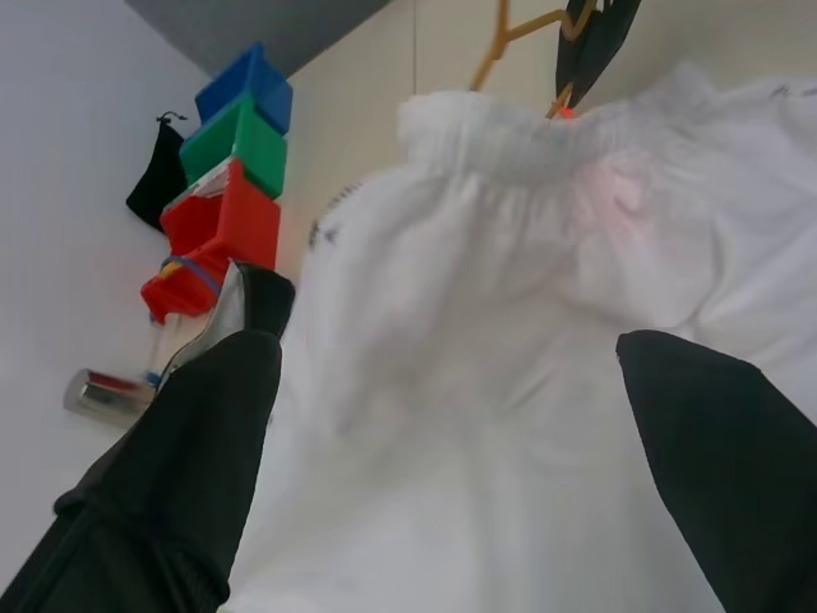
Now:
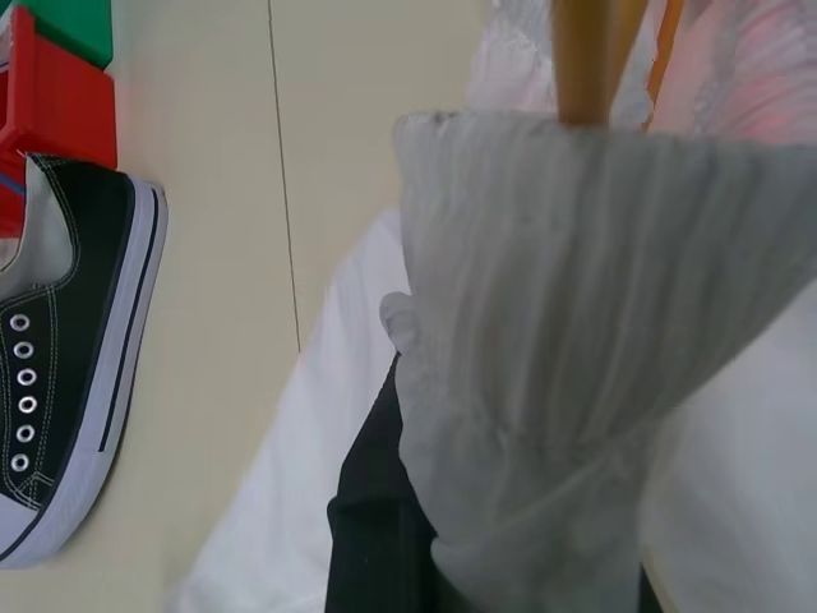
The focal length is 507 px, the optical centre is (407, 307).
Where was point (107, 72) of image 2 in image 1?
[276, 202]
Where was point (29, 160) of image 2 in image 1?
[233, 265]
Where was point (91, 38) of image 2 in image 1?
[271, 180]
